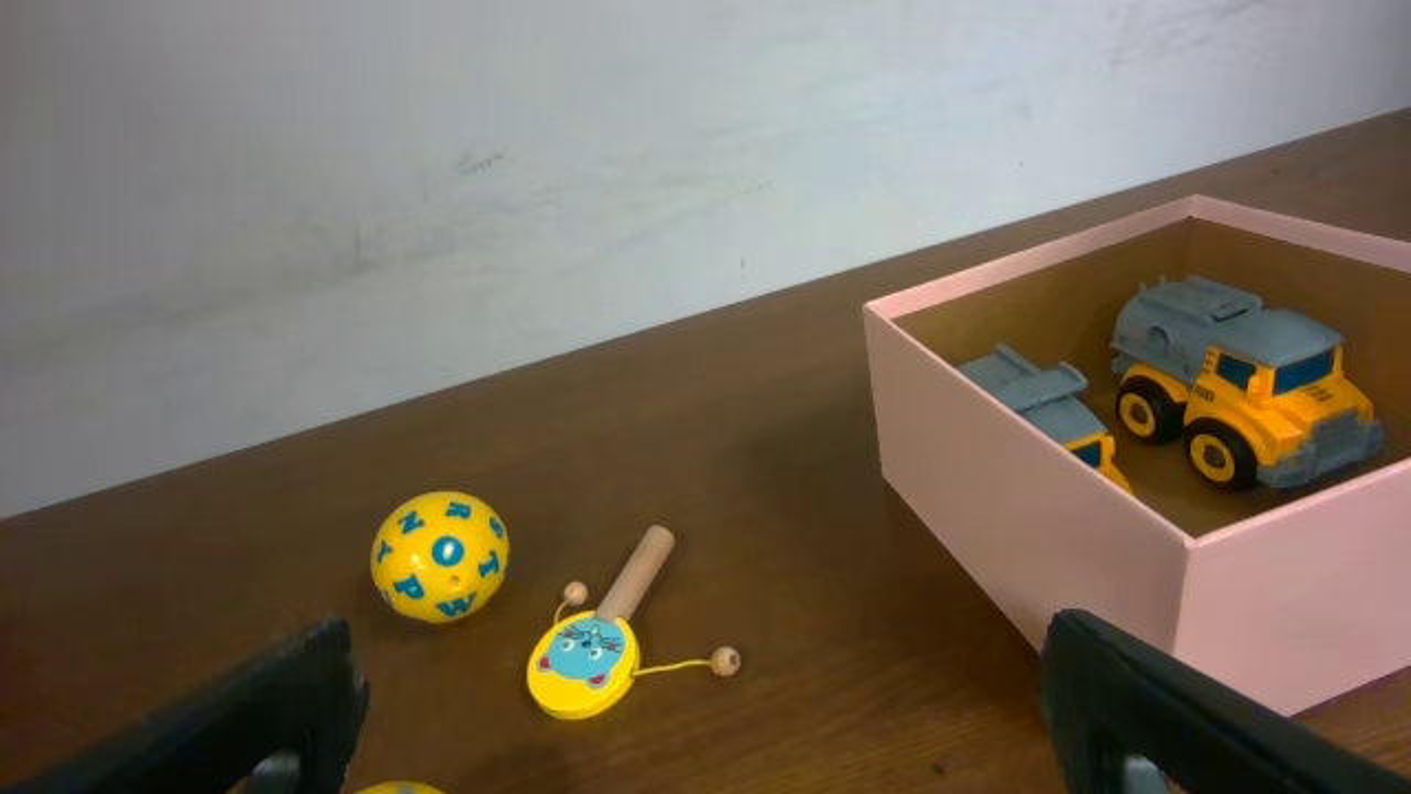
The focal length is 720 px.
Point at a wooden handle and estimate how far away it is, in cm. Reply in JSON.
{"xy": [633, 581], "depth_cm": 34.2}
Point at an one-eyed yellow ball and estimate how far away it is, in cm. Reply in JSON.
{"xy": [444, 539], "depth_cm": 33.1}
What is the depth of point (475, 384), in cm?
60.8
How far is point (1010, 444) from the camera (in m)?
0.25
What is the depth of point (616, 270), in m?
0.60
